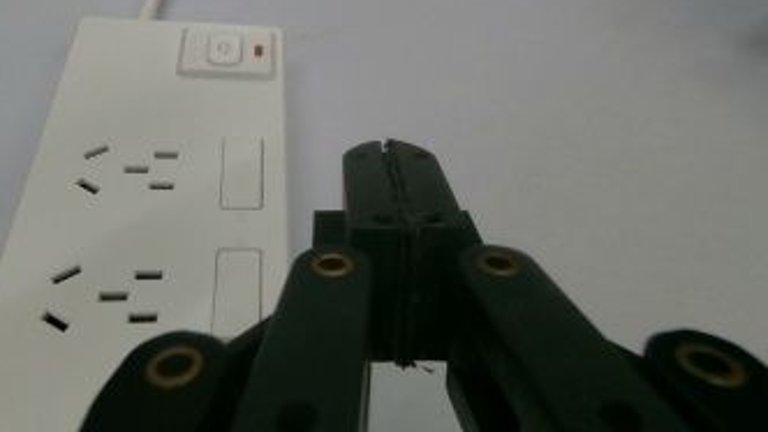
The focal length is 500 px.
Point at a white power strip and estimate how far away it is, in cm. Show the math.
Pixel: (156, 225)
Edge pixels: (39, 143), (285, 225)
Apparent size = sqrt((285 - 39)**2 + (225 - 143)**2) = 259 px
True size ~ 8.8 cm
Distance = focal length * true size / apparent size = 500 * 8.8 / 259 = 17.0 cm
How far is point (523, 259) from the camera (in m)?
0.072
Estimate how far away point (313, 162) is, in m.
0.208
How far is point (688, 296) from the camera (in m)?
0.195
